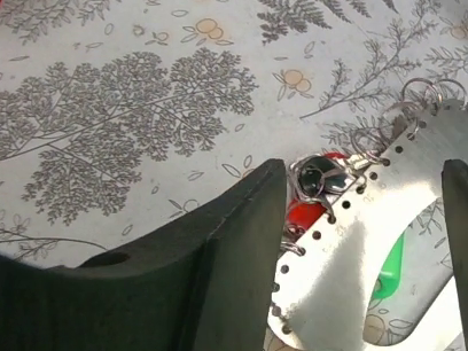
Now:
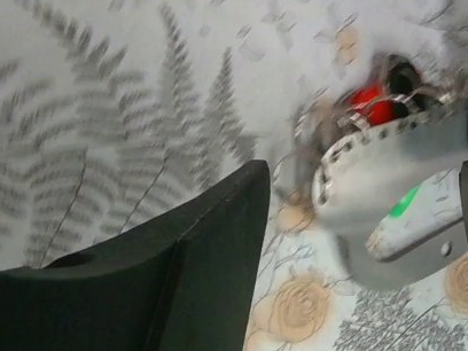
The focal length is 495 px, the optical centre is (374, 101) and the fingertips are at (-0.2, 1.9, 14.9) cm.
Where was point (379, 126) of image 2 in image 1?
[308, 231]
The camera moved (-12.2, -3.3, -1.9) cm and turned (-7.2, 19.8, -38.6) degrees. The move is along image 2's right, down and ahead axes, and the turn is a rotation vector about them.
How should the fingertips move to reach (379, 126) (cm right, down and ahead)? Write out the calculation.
Same point in image 1: (308, 231)
Lens distortion: small
With the camera's turn undone = (308, 231) rotated by (7.2, -19.8, 38.6) degrees = (76, 46)
Shift in x = 76 - 379 = -303 px
Pixels from centre = 76 - 374 = -298 px
Depth = (focal length * move right - pixels from centre * move ahead) / shift = (495 * (-12.2) - (-298) * (-1.9)) / (-303) = (-6039 - 566.2) / (-303) = -6605.2 / (-303) = 21.8 cm
Right of the camera = (x - centre x) * depth / focal length = (379 - 374) * 21.8 / 495 = 0.2 cm
Down from the camera = (y - centre y) * depth / focal length = (126 - 101) * 21.8 / 495 = 1.1 cm
From the fingertips = (right, down, depth) - fingertips = (0.2, 1.1, 21.8) - (-0.2, 1.9, 14.9) = (0.4, -0.8, 6.9) cm
Is that point where the fingertips would close? no
